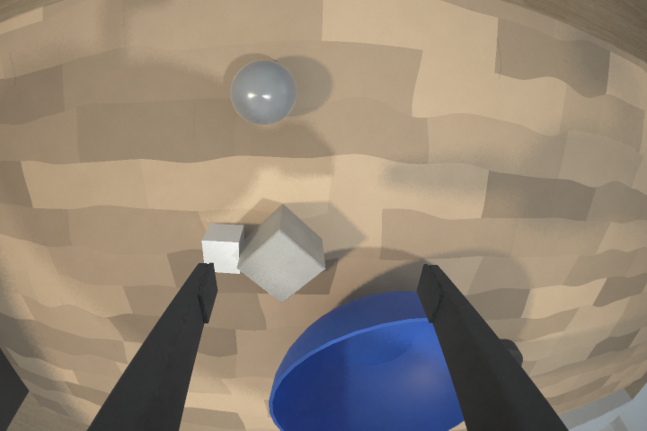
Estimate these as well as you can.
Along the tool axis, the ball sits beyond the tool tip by 7.6 cm.
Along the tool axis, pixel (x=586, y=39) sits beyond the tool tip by 11.8 cm.
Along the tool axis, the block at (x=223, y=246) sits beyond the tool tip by 8.5 cm.
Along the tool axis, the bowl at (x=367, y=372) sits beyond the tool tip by 9.7 cm.
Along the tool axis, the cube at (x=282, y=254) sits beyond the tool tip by 7.0 cm.
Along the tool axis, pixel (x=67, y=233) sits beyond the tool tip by 11.2 cm.
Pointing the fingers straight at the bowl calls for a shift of 6.2 cm to the right and 20.4 cm down.
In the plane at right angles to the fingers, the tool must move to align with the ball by 2.7 cm to the left and 6.3 cm up.
